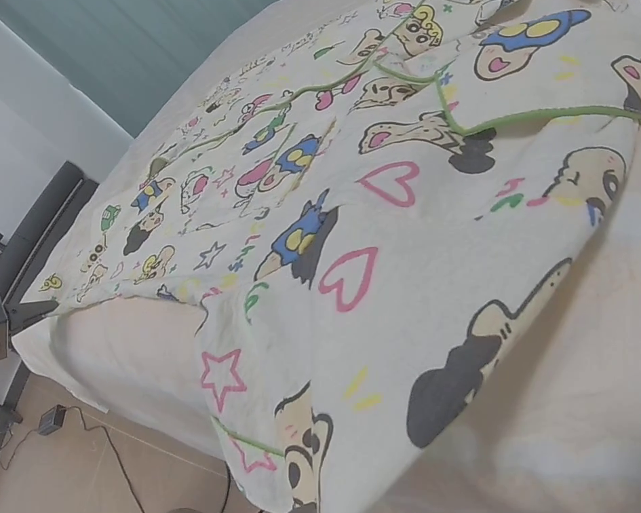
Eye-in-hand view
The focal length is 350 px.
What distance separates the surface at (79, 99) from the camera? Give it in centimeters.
around 201.0 cm
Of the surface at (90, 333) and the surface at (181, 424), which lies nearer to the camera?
the surface at (181, 424)
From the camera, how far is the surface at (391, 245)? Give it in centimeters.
around 10.7 cm
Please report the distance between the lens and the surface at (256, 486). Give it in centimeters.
around 12.5 cm
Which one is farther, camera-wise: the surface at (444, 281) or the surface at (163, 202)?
the surface at (163, 202)
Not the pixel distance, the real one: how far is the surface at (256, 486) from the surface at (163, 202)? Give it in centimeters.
around 29.1 cm
